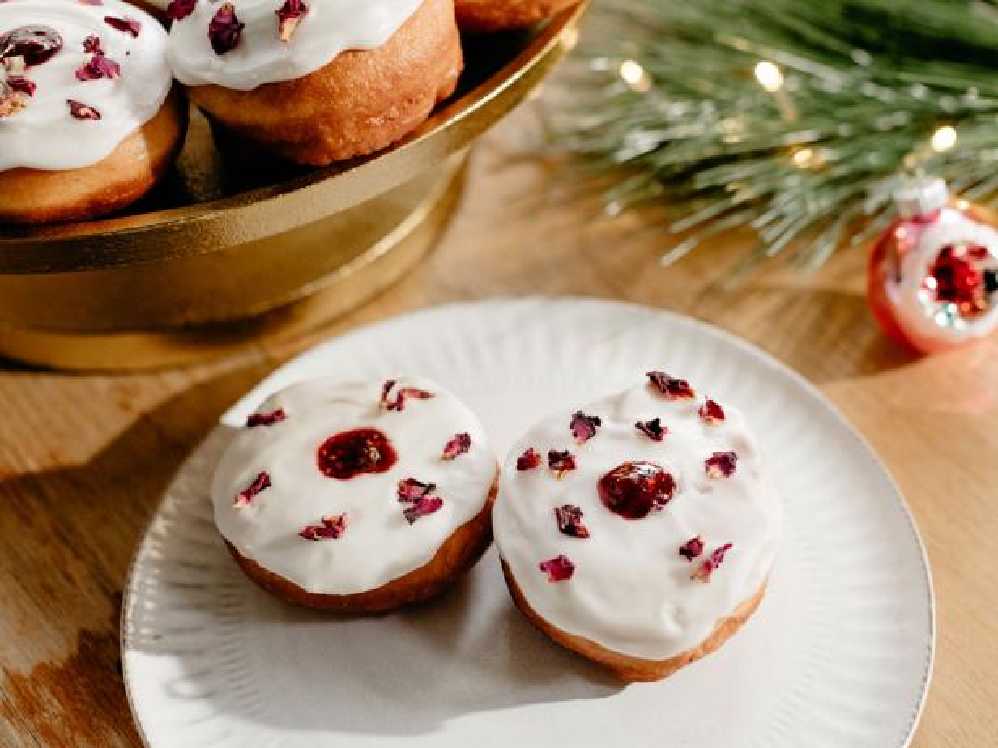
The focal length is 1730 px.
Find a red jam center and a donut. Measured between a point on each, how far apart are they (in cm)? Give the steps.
Red jam center: pixel (355, 454), depth ~ 47.4 cm
Donut: pixel (639, 527), depth ~ 44.5 cm
Offset in the image plane ~ 7.7 cm
Depth offset = 47.4 - 44.5 = 2.9 cm
Total distance = sqrt(offset in the image plane**2 + depth offset**2) = sqrt(7.7**2 + 2.9**2) = 8.2 cm
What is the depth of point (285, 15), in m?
0.457
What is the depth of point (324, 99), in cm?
46.7
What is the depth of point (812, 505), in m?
0.501
